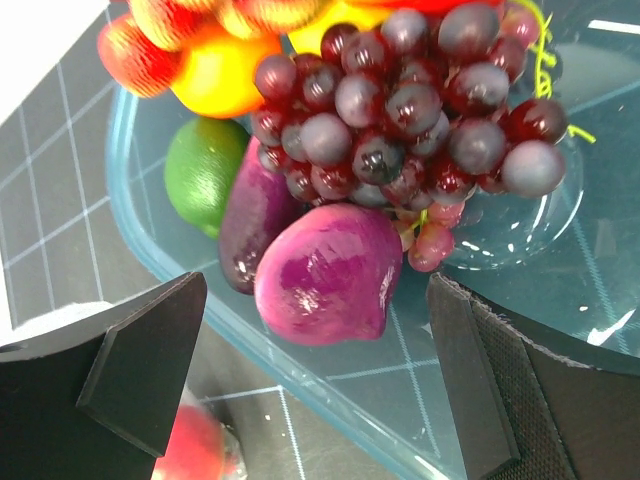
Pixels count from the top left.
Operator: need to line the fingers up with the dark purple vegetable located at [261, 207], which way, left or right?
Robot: Left
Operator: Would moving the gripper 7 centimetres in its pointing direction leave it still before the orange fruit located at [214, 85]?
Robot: Yes
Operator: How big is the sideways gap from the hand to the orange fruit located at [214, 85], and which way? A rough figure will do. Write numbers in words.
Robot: Six centimetres left
